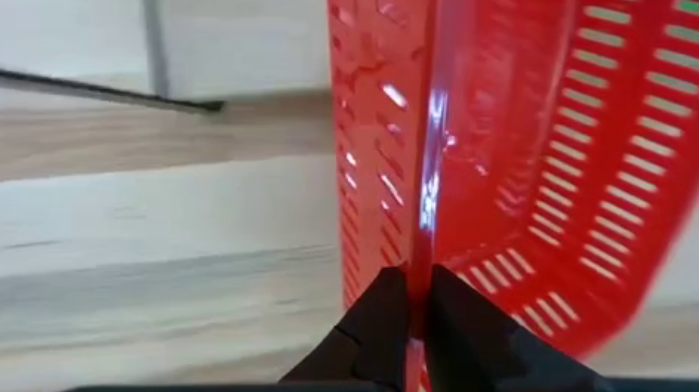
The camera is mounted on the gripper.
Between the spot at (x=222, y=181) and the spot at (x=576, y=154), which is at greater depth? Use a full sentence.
Between the spot at (x=222, y=181) and the spot at (x=576, y=154), the one lying at greater depth is the spot at (x=222, y=181).
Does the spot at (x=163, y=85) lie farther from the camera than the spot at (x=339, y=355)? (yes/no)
yes
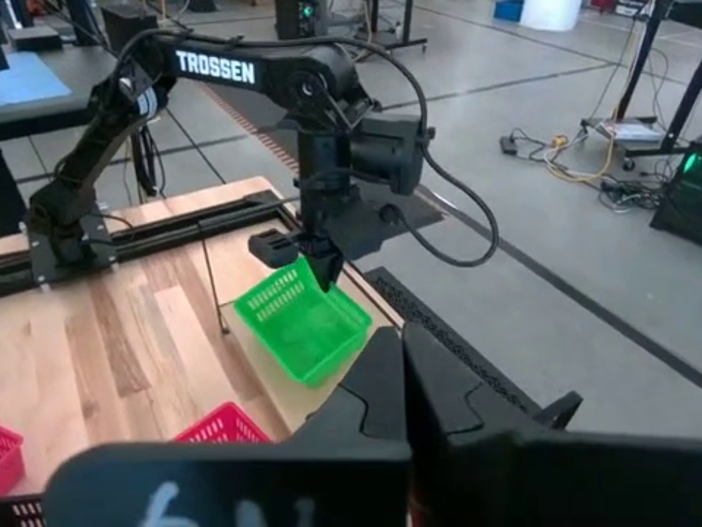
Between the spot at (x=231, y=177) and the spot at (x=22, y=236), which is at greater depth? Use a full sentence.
Between the spot at (x=231, y=177) and the spot at (x=22, y=236), the one lying at greater depth is the spot at (x=231, y=177).
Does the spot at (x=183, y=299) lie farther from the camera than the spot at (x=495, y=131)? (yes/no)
no
